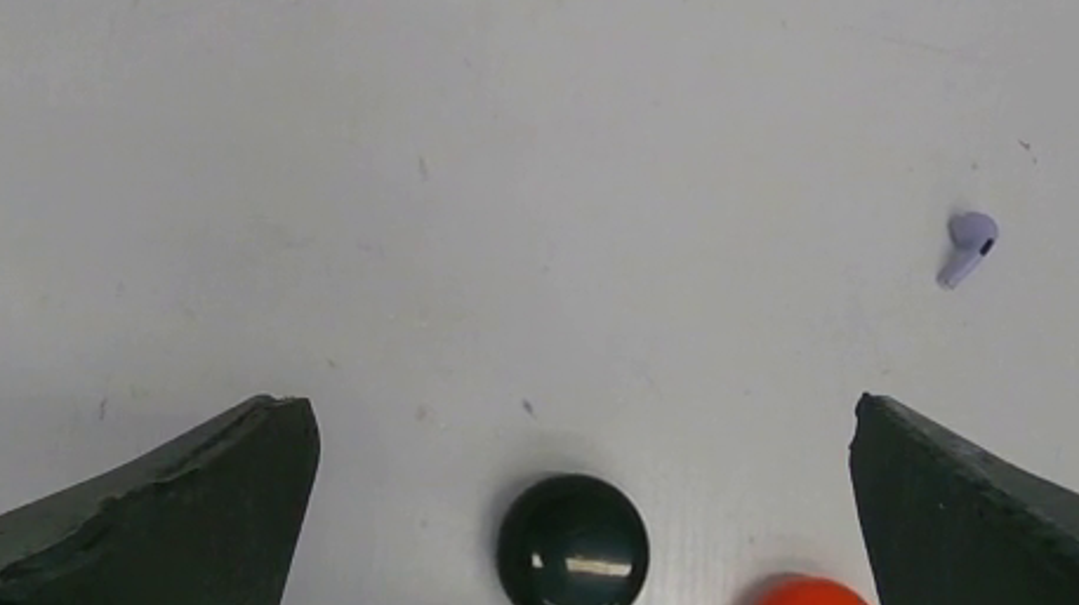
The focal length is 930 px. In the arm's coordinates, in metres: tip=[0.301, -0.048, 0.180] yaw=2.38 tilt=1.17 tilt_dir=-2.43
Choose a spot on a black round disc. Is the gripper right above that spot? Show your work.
Black round disc: pixel (571, 542)
Spot straight below the gripper: (463, 493)
Error right in the picture: about 0.031 m
Error up in the picture: about -0.016 m
Picture right, in the arm's axes = (cos(yaw), sin(yaw)) = (cos(2.38), sin(2.38)) = (-0.724, 0.690)
Picture up, in the arm's axes = (-sin(yaw), cos(yaw)) = (-0.690, -0.724)
Move = error right * picture right + error up * picture up = 0.031 * (-0.724, 0.690) + (-0.016) * (-0.690, -0.724) = (-0.011, 0.033) m
Goal = tip + move = (0.301, -0.048) + (-0.011, 0.033) = (0.290, -0.015) m
Length of the move = sqrt((-0.011)^2 + 0.033^2) = 0.035 m
Lined up (within 0.02 m)? 0.035 >= 0.02, so no
